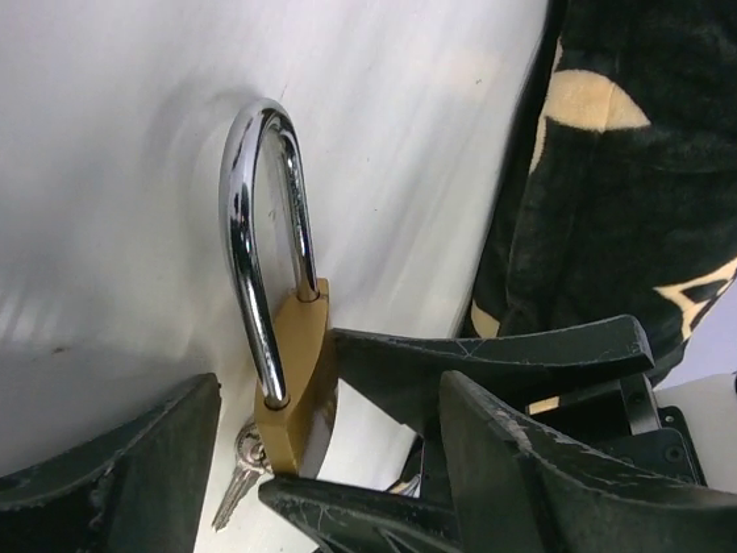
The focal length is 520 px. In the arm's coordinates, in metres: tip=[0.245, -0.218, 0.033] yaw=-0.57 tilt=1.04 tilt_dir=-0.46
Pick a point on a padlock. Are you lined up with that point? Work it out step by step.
Padlock: at (294, 354)
Where the gripper would land if it went straight down: (245, 344)
Offset right in the picture ≈ 0.001 m
Offset up in the picture ≈ 0.004 m
Picture right, in the arm's axes = (cos(yaw), sin(yaw)) = (cos(-0.57), sin(-0.57)) = (0.842, -0.540)
Picture up, in the arm's axes = (-sin(yaw), cos(yaw)) = (0.540, 0.842)
Move = offset right × picture right + offset up × picture up = 0.001 × (0.842, -0.540) + 0.004 × (0.540, 0.842) = (0.003, 0.003) m
Goal = tip + move = (0.245, -0.218) + (0.003, 0.003) = (0.248, -0.215) m
Length of the move = √(0.003² + 0.003²) = 0.004 m
Lined up (within 0.02 m)? 0.004 < 0.02, so yes
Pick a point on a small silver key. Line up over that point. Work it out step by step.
Small silver key: at (250, 457)
Where the gripper would land if it went straight down: (245, 344)
Offset right in the picture ≈ -0.011 m
Offset up in the picture ≈ -0.050 m
Picture right, in the arm's axes = (cos(yaw), sin(yaw)) = (cos(-0.57), sin(-0.57)) = (0.842, -0.540)
Picture up, in the arm's axes = (-sin(yaw), cos(yaw)) = (0.540, 0.842)
Move = offset right × picture right + offset up × picture up = -0.011 × (0.842, -0.540) + (-0.050) × (0.540, 0.842) = (-0.036, -0.036) m
Goal = tip + move = (0.245, -0.218) + (-0.036, -0.036) = (0.209, -0.254) m
Length of the move = √((-0.036)² + (-0.036)²) = 0.051 m
Already lined up (within 0.02 m)? 0.051 ≥ 0.02, so no
